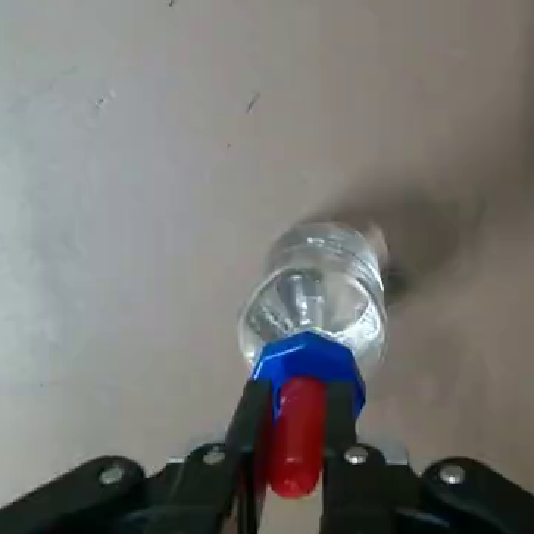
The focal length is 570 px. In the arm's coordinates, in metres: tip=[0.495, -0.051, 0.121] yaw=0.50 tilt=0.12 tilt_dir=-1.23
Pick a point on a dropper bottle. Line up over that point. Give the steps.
Dropper bottle: pixel (334, 272)
Where the gripper would land: (301, 409)
Error right in the image ≈ 0.008 m
Error up in the image ≈ 0.017 m
Image right, in the arm's axes = (cos(yaw), sin(yaw)) = (cos(0.50), sin(0.50)) = (0.878, 0.479)
Image up, in the arm's axes = (-sin(yaw), cos(yaw)) = (-0.479, 0.878)
Move = error right × image right + error up × image up = 0.008 × (0.878, 0.479) + 0.017 × (-0.479, 0.878) = (-0.001, 0.019) m
Goal = tip + move = (0.495, -0.051) + (-0.001, 0.019) = (0.494, -0.032) m
Length of the move = √((-0.001)² + 0.019²) = 0.019 m
Lined up before the move (within 0.02 m)? 0.019 < 0.02, so yes
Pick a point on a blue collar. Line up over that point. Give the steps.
Blue collar: pixel (306, 359)
Where the gripper would land: (301, 409)
Error right in the image ≈ 0.002 m
Error up in the image ≈ 0.009 m
Image right, in the arm's axes = (cos(yaw), sin(yaw)) = (cos(0.50), sin(0.50)) = (0.878, 0.479)
Image up, in the arm's axes = (-sin(yaw), cos(yaw)) = (-0.479, 0.878)
Move = error right × image right + error up × image up = 0.002 × (0.878, 0.479) + 0.009 × (-0.479, 0.878) = (-0.003, 0.009) m
Goal = tip + move = (0.495, -0.051) + (-0.003, 0.009) = (0.492, -0.042) m
Length of the move = √((-0.003)² + 0.009²) = 0.009 m
Lined up before the move (within 0.02 m)? 0.009 < 0.02, so yes
